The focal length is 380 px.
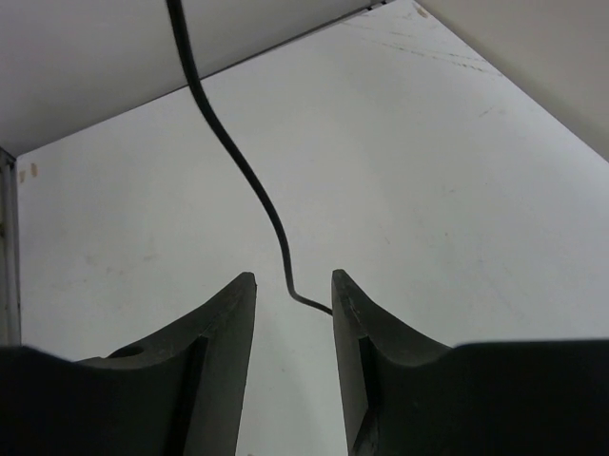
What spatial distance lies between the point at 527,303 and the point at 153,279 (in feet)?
1.316

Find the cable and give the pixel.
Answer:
[252,179]

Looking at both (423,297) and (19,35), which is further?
(19,35)

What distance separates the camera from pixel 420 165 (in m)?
0.462

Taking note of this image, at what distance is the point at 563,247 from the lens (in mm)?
386

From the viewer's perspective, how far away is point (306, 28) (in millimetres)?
718

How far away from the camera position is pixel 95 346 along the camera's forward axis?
1.334 feet

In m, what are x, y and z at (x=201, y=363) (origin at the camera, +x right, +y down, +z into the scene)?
(-0.021, 0.026, 0.074)

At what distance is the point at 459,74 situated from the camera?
1.735 ft

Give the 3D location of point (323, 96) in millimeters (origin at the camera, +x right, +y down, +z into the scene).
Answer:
(24, -196, 547)

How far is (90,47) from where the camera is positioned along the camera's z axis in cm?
57.8

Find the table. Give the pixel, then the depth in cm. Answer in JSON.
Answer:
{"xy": [428, 191], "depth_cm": 44.3}

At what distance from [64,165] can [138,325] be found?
30.6 centimetres

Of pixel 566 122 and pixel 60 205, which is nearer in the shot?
pixel 566 122

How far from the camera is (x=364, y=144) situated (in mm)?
491

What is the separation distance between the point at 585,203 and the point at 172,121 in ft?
1.810

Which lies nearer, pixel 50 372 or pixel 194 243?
pixel 50 372

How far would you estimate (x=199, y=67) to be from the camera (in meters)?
0.682

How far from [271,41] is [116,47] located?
0.271m
